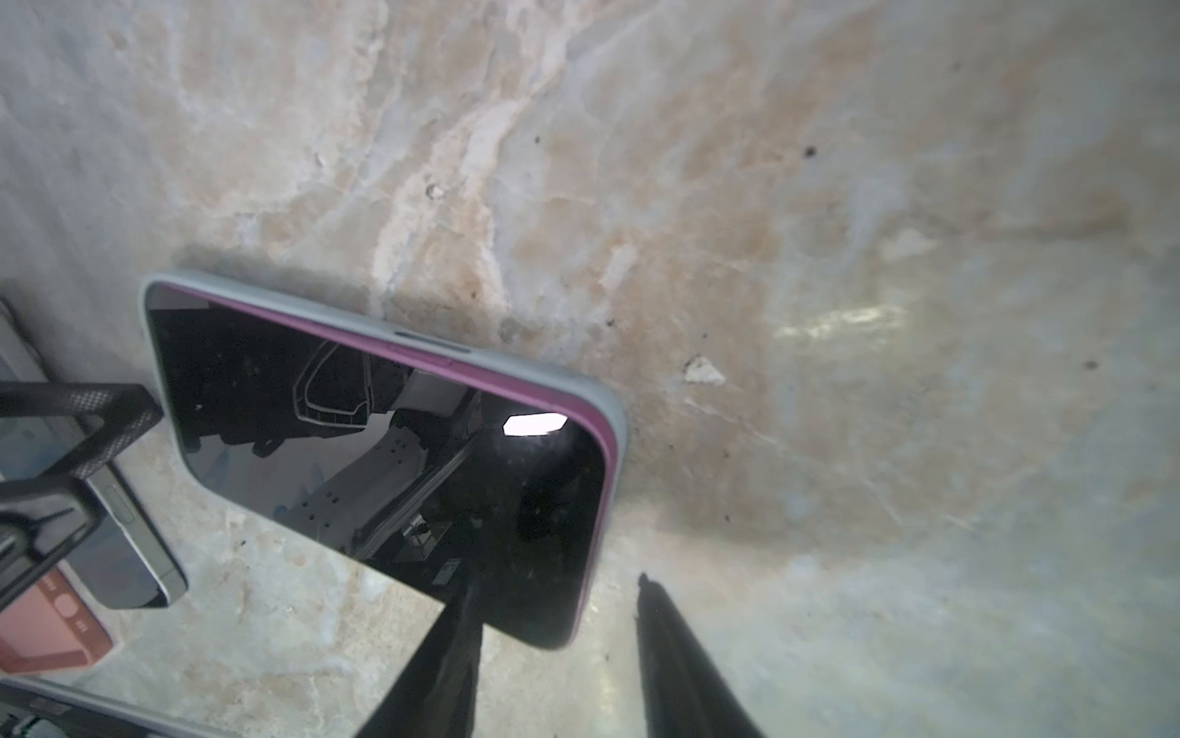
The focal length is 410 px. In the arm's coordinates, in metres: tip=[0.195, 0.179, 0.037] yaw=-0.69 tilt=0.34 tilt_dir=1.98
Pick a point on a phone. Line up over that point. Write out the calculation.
Phone: at (362, 428)
Where the gripper would land: (568, 569)
Offset right in the image ≈ -0.058 m
Offset up in the image ≈ 0.028 m
Image right, in the arm's axes = (cos(yaw), sin(yaw)) = (cos(-0.69), sin(-0.69)) = (0.771, -0.637)
Image up, in the arm's axes = (-sin(yaw), cos(yaw)) = (0.637, 0.771)
Move = offset right · image right + offset up · image up = -0.058 · (0.771, -0.637) + 0.028 · (0.637, 0.771) = (-0.027, 0.059) m
Target = tip + move = (0.195, 0.179) + (-0.027, 0.059) = (0.168, 0.238) m
Distance to move = √((-0.027)² + 0.059²) = 0.065 m
Already lined up (within 0.02 m)? 0.065 ≥ 0.02, so no
